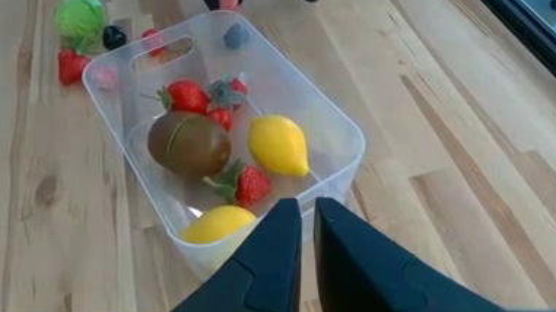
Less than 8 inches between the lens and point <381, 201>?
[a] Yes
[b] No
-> b
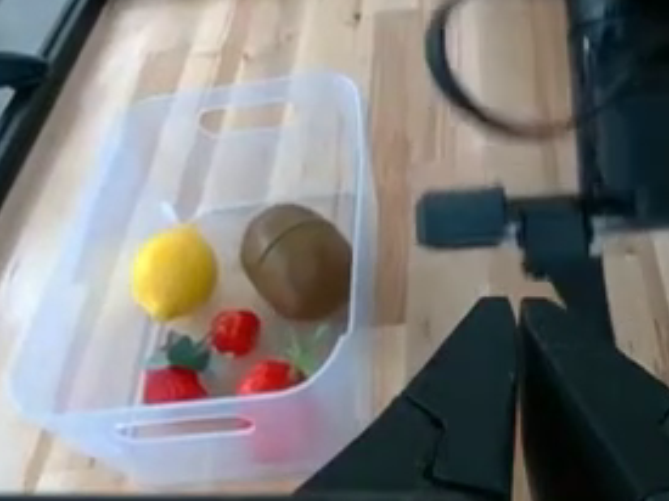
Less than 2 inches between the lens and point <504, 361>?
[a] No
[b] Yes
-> a
